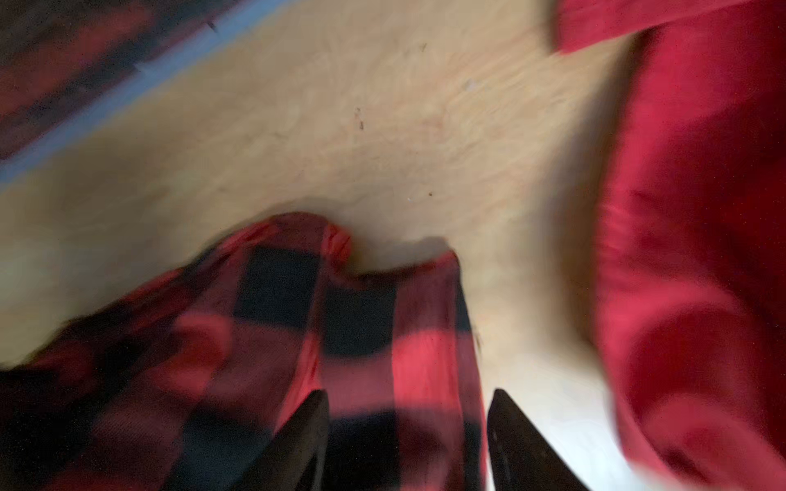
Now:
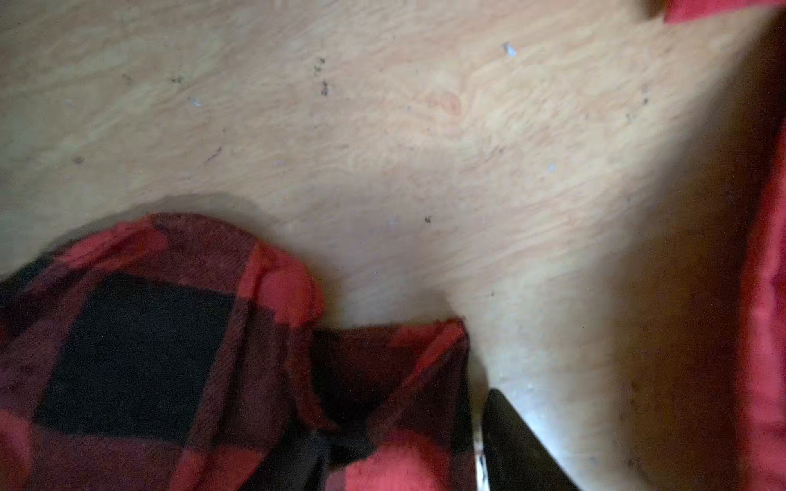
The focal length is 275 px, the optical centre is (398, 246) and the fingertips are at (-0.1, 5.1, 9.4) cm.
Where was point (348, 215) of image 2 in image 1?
[382, 198]
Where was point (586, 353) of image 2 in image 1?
[539, 264]
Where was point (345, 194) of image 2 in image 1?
[379, 186]
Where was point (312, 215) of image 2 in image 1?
[361, 201]
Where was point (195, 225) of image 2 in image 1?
[294, 217]
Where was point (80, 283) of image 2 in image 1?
[235, 256]
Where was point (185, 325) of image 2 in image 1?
[294, 273]
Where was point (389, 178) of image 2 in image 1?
[405, 172]
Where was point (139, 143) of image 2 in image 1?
[257, 174]
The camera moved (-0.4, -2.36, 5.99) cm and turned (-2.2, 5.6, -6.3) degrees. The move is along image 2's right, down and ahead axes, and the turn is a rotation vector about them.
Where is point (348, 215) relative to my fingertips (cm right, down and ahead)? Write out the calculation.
Match in image 1: (382, 198)
Lens distortion: small
Corrected for the turn = (382, 198) rotated by (2.2, -5.6, 6.3) degrees = (361, 184)
Parallax in y = 184 - 215 = -31 px
Pixels from centre = 184 - 246 = -62 px
Depth = (focal length × move down - pixels from centre × move ahead) / parallax = (275 × (-2.36) - (-62) × 5.99) / (-31) = (-649 - (-371.38)) / (-31) = -277.62 / (-31) = 9.0 cm
Right of the camera = (x - centre x) × depth / focal length = (348 - 398) × 9.0 / 275 = -1.6 cm
Down from the camera = (y - centre y) × depth / focal length = (215 - 246) × 9.0 / 275 = -1.0 cm
From the fingertips = (right, down, depth) - fingertips = (-1.6, -1.0, 9.0) - (-0.1, 5.1, 9.4) = (-1.5, -6.1, -0.4) cm
Would the fingertips close on that exact spot? no
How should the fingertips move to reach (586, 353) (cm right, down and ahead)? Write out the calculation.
Match in image 1: (539, 264)
Lens distortion: small
Corrected for the turn = (539, 264) rotated by (2.2, -5.6, 6.3) degrees = (504, 266)
Parallax in y = 266 - 353 = -87 px
Pixels from centre = 266 - 246 = 20 px
Depth = (focal length × move down - pixels from centre × move ahead) / parallax = (275 × (-2.36) - 20 × 5.99) / (-87) = (-649 - 119.8) / (-87) = -768.8 / (-87) = 8.8 cm
Right of the camera ≈ 6.0 cm
Down from the camera ≈ 3.2 cm
From the fingertips = (right, down, depth) - fingertips = (6.0, 3.2, 8.8) - (-0.1, 5.1, 9.4) = (6.1, -1.9, -0.6) cm
Would the fingertips close on that exact spot? no
